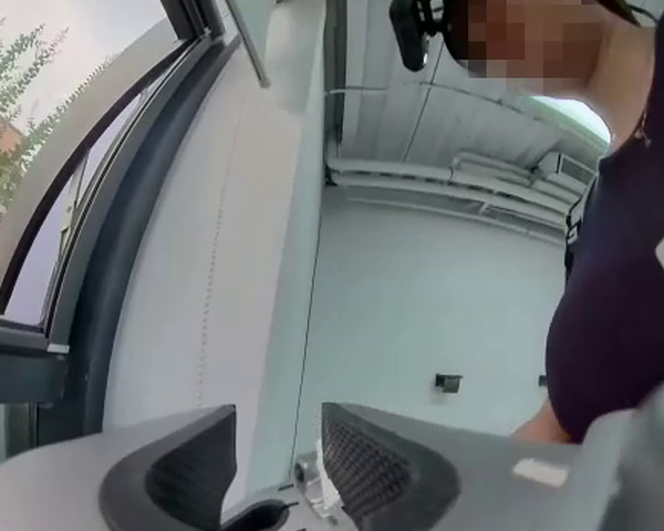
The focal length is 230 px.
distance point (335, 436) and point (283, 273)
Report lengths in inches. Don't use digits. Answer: Nine inches
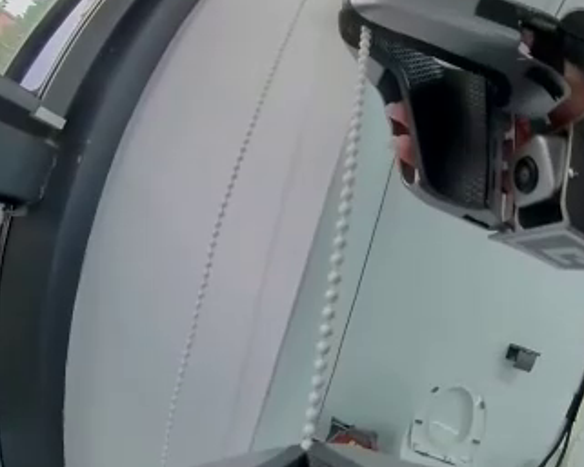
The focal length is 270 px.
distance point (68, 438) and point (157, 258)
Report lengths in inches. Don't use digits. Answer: Ten inches
